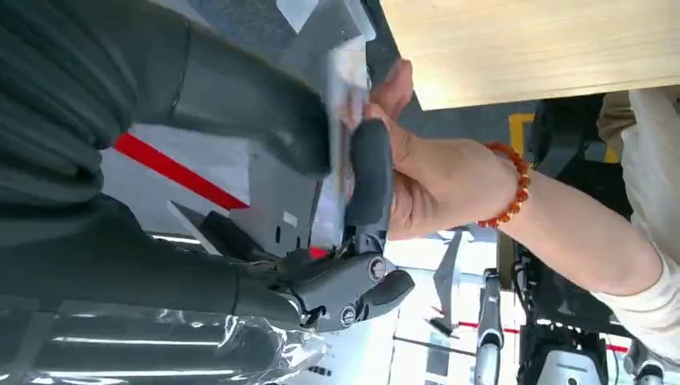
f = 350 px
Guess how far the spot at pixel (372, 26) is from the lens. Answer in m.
approximately 1.330 metres
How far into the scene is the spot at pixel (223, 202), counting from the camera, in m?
approximately 1.038 metres
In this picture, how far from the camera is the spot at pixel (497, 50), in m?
approximately 0.452 metres
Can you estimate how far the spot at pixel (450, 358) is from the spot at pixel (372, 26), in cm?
approximately 477.9 centimetres
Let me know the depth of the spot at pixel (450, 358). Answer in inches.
approximately 189.9 inches
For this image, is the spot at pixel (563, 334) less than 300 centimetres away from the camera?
yes
